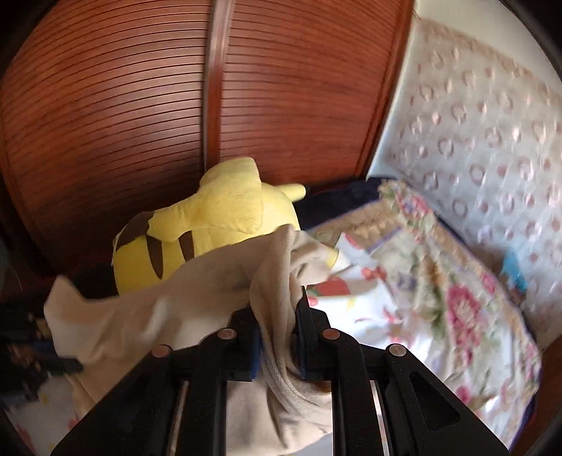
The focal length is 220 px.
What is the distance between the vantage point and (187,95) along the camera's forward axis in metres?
0.40

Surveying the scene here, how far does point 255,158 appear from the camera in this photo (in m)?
0.61

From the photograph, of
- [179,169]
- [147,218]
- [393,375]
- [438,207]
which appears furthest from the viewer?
[438,207]

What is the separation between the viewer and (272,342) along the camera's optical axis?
8.1cm

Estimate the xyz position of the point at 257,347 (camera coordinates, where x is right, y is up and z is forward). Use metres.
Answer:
(-0.008, -0.040, 0.073)

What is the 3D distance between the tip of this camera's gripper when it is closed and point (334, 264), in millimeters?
269

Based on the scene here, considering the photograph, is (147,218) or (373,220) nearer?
(147,218)

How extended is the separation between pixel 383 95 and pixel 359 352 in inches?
36.49

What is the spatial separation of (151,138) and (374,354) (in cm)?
57.9

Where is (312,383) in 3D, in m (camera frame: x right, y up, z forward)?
(0.013, -0.058, 0.072)

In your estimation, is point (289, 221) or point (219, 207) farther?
point (289, 221)

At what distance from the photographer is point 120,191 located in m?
0.46

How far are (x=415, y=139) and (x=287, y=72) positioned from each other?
1.41 metres

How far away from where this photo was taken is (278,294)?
0.09 metres

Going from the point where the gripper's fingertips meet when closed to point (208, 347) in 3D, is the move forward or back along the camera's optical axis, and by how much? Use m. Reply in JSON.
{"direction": "back", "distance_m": 0.063}

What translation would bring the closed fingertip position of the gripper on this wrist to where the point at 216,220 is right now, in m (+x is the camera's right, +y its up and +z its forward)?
(-0.086, 0.062, 0.159)

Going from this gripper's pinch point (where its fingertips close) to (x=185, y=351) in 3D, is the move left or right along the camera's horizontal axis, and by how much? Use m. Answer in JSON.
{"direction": "left", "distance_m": 0.036}

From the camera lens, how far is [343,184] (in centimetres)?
87.9

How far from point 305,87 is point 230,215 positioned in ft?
1.59

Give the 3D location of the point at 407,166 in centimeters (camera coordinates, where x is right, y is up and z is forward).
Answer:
(105.2, 59.5, 147.5)

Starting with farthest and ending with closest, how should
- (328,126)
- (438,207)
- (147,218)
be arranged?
1. (438,207)
2. (328,126)
3. (147,218)

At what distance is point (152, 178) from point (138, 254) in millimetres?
311

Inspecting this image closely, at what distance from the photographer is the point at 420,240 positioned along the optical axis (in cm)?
71.8

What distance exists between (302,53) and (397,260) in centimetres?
67.8

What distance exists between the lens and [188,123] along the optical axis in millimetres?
455

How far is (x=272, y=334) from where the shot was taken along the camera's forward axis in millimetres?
84
